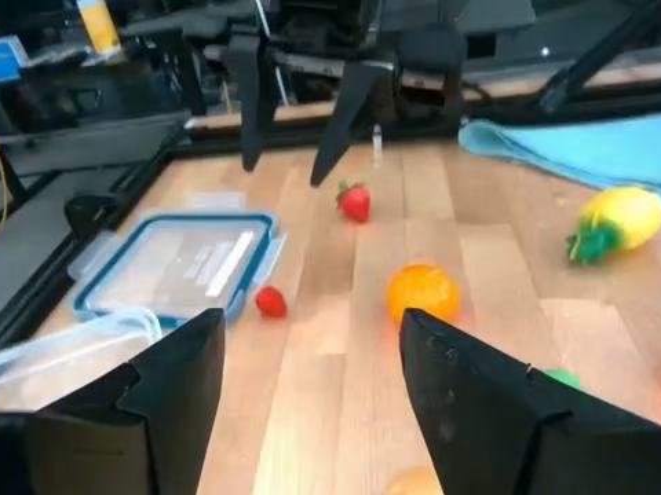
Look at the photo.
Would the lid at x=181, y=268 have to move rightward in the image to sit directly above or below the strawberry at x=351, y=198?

Yes.

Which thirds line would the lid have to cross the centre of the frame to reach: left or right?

Right.

